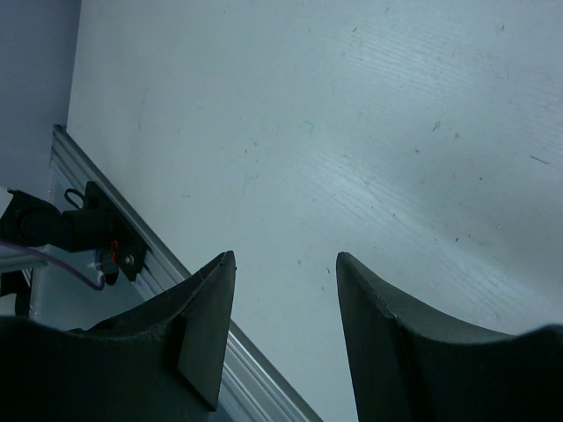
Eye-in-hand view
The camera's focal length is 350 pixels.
### Estimate how far from the lens the surface at column 494, row 138 is.
21.0 cm

### Can you tell if the surface at column 150, row 149 is more than 32 cm away from the camera? (yes/no)
yes

### Depth to the surface at column 369, row 380, please.
9.0 cm

### What distance is there between the surface at column 494, row 138 and the surface at column 271, row 406?
31.7 cm

### Which object lies further away from the lens, the surface at column 420, row 117 or the surface at column 406, row 399?
the surface at column 420, row 117

### Distance between the surface at column 420, row 117 and the surface at column 150, row 149 please
35.8 cm

### The surface at column 371, row 171 and the surface at column 271, row 406: which is further from the camera?
the surface at column 271, row 406

### Work out how far the surface at column 369, row 380 is from the surface at column 406, row 399.
2.5 cm

